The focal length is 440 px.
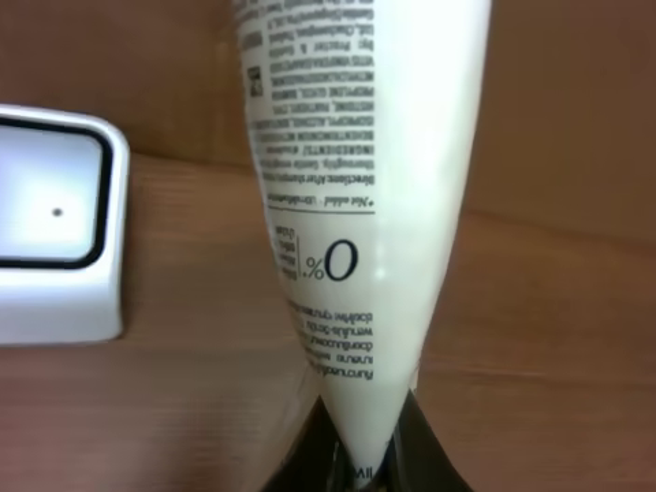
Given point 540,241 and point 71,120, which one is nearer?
point 71,120

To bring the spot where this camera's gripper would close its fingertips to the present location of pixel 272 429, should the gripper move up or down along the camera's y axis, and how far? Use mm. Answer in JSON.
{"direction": "down", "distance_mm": 89}

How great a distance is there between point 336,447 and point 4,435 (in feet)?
0.911

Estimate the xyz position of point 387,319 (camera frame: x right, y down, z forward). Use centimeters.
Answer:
(0.9, 1.1, 6.5)

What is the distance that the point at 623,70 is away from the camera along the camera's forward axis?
12.13 inches

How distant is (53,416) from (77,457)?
0.093ft

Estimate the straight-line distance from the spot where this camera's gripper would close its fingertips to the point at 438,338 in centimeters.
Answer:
28.9

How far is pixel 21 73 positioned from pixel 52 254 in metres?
0.156

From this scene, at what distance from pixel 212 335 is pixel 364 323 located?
27.7 cm

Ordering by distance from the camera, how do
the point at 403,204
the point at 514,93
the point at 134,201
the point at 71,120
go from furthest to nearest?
the point at 134,201 > the point at 514,93 > the point at 71,120 > the point at 403,204

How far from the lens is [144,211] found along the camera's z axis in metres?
0.357

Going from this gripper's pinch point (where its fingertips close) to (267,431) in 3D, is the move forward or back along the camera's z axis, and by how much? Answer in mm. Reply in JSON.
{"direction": "forward", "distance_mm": 206}

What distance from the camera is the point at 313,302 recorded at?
0.066m

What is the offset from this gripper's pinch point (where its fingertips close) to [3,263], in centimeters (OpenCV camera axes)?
(-17.9, -2.5, 15.4)

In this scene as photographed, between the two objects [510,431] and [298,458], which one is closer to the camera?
[298,458]

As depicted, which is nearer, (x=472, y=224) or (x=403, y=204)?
(x=403, y=204)

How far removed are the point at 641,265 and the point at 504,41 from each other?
34.7 cm

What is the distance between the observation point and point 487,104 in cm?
33.6

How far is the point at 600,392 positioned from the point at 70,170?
448 millimetres

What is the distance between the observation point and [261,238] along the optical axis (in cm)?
37.2

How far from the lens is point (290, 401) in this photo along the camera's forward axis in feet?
1.028

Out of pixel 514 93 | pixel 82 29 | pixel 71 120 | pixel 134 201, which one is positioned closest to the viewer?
pixel 71 120

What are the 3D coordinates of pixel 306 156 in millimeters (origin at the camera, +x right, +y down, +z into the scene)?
(-3, -12, 61)

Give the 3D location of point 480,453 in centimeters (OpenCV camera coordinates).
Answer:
(11.6, 15.8, 32.8)

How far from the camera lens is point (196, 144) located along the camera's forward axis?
1.222ft

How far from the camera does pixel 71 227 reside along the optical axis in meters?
0.262

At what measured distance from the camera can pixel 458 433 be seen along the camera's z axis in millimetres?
331
